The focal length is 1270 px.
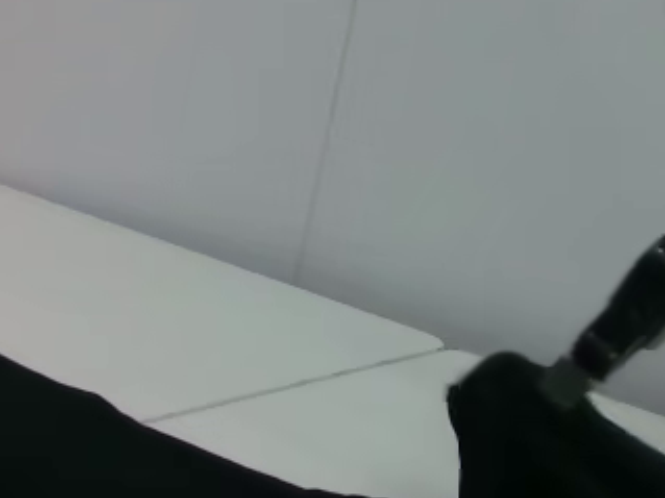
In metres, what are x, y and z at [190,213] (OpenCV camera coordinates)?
(-0.122, -0.031, 1.102)

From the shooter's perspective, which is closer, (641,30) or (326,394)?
(326,394)

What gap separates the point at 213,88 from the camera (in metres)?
1.084

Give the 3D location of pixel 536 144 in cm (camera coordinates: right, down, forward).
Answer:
(15.5, -7.9, 95.7)

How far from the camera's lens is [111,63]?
3.703 feet

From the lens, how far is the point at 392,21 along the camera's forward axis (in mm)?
1005

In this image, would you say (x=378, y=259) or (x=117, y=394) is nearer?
(x=117, y=394)

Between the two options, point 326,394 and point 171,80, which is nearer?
point 326,394

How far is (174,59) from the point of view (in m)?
1.099

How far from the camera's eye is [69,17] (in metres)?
1.145

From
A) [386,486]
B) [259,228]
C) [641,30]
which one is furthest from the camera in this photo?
[259,228]

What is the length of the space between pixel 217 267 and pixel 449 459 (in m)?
0.392

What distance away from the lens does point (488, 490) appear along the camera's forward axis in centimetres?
53.2

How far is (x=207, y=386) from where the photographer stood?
0.739m

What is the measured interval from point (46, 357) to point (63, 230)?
0.344m

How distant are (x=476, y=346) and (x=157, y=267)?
257 mm

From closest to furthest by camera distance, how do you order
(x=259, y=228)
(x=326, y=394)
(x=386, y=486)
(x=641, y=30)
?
(x=386, y=486), (x=326, y=394), (x=641, y=30), (x=259, y=228)

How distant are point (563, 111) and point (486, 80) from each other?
2.62 inches

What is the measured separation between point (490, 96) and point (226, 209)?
10.06 inches

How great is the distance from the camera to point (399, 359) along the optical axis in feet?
2.911

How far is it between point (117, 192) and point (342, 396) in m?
0.438

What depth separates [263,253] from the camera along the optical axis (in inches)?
42.20

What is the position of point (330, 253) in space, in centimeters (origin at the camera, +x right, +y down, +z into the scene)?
(-0.2, 0.3, 104.3)
